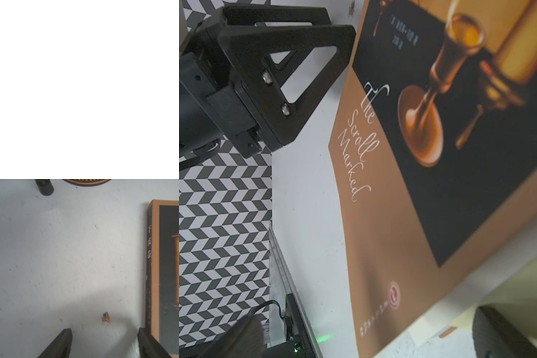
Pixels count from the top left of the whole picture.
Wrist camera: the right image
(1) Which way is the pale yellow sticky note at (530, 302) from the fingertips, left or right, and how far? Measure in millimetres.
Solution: 61 mm to the right, more or less.
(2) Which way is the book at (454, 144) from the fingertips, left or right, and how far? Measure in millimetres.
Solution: 32 mm to the right, more or less.
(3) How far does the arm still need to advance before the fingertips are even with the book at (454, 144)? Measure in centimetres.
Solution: 0.6 cm forward.
